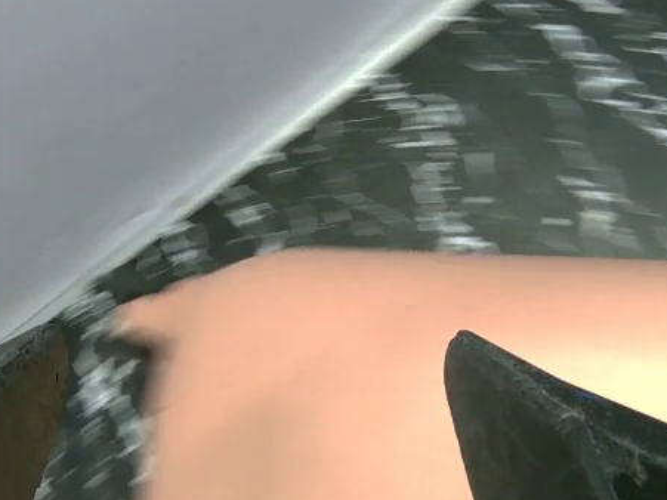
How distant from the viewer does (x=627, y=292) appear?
0.800 feet

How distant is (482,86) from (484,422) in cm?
43.6

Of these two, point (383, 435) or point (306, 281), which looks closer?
point (383, 435)

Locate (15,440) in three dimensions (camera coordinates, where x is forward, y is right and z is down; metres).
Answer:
(0.112, -0.059, 0.035)

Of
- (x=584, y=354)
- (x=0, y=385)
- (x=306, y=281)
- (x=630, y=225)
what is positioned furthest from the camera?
(x=630, y=225)

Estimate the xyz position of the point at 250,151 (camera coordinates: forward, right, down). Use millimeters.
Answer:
(563, -74, -87)

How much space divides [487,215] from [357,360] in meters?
0.271

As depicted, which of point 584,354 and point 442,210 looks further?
point 442,210

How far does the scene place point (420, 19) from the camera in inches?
21.87

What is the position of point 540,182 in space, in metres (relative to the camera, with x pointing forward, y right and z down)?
(0.487, 0.150, -0.049)

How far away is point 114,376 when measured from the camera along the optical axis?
535 mm

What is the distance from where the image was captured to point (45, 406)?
0.129 m

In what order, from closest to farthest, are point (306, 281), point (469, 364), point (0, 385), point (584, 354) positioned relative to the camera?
point (0, 385), point (469, 364), point (584, 354), point (306, 281)

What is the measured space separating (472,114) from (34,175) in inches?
13.51

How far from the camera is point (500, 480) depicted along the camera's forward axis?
0.118 meters

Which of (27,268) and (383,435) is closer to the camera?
(383,435)

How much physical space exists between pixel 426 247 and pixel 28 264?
34.2 centimetres

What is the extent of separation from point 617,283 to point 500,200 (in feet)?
0.818

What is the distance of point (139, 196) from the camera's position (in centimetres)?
55.5

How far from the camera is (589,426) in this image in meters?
0.091

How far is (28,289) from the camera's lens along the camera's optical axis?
565mm

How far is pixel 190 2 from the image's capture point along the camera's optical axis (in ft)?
1.426
